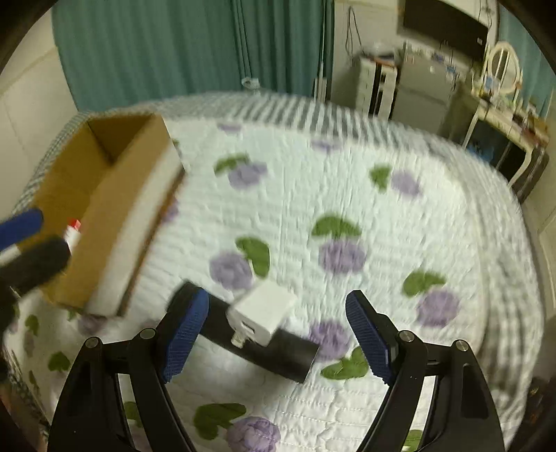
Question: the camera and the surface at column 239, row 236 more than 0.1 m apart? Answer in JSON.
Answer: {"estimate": true}

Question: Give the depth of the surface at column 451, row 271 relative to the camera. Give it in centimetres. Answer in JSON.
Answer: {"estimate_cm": 16.6}

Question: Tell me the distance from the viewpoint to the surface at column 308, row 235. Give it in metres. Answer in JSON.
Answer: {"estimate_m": 0.221}

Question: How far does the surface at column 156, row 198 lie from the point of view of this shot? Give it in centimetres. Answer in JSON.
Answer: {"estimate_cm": 22.1}

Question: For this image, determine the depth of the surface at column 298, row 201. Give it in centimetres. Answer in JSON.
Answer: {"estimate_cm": 23.4}

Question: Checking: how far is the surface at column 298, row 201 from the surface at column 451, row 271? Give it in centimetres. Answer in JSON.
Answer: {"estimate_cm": 18.7}

